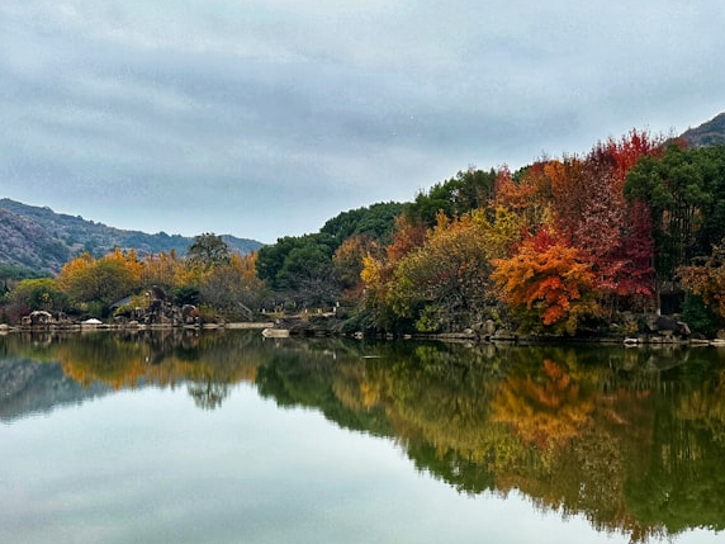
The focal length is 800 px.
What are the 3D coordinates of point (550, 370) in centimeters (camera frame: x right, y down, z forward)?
(495, 260, 2043)

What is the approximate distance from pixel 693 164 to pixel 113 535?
2778 centimetres

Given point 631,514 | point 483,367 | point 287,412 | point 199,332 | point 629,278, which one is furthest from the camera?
point 199,332

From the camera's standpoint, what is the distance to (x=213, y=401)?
56.6 ft

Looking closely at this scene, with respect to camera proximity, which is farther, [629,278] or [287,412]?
[629,278]

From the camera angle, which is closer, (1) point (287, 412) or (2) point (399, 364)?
(1) point (287, 412)

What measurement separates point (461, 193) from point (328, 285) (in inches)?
567

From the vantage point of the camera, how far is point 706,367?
2000cm

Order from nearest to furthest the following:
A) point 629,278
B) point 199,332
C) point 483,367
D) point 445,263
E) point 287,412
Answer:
point 287,412 → point 483,367 → point 629,278 → point 445,263 → point 199,332

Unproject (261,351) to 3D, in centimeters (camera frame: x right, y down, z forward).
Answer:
(-411, 334, 3371)

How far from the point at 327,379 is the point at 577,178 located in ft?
58.3

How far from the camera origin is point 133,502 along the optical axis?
834 cm

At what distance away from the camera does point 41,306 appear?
65498 mm

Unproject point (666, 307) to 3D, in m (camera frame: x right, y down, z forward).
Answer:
(12.76, 1.48, 32.18)

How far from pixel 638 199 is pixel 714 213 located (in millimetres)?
2953

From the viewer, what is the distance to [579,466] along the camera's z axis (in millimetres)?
9222

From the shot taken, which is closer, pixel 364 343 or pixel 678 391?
pixel 678 391

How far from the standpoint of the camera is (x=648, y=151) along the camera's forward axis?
1309 inches

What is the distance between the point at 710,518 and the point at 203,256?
69270 mm

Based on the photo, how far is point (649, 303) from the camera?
3060 cm

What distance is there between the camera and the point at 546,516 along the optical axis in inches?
285

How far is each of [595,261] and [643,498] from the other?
22430 millimetres

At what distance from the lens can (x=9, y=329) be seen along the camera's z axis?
190 feet
